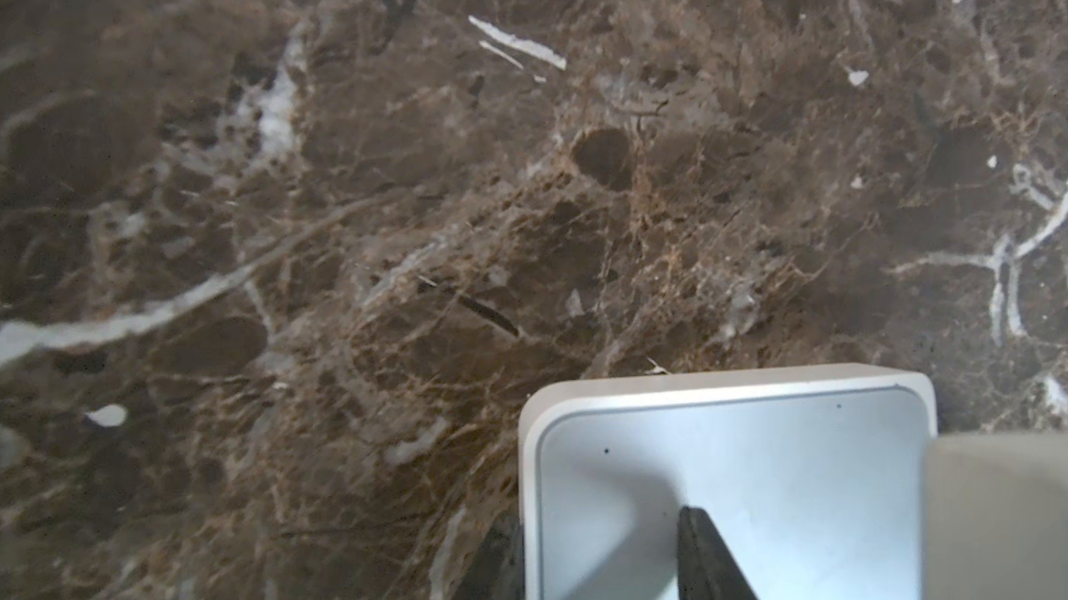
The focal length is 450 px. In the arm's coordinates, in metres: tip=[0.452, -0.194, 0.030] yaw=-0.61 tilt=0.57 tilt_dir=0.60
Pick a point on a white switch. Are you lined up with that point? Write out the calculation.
White switch: at (724, 504)
Going straight down, the gripper lands at: (595, 540)
Offset right in the picture ≈ 0.029 m
Offset up in the picture ≈ 0.003 m
Picture right, in the arm's axes = (cos(yaw), sin(yaw)) = (cos(-0.61), sin(-0.61)) = (0.820, -0.573)
Picture up, in the arm's axes = (-sin(yaw), cos(yaw)) = (0.573, 0.820)
Move = offset right * picture right + offset up * picture up = 0.029 * (0.820, -0.573) + 0.003 * (0.573, 0.820) = (0.025, -0.014) m
New position = tip + move = (0.452, -0.194) + (0.025, -0.014) = (0.477, -0.208) m
Distance to move = sqrt(0.025^2 + (-0.014)^2) = 0.029 m
Lined up (within 0.02 m)? 0.029 >= 0.02, so no
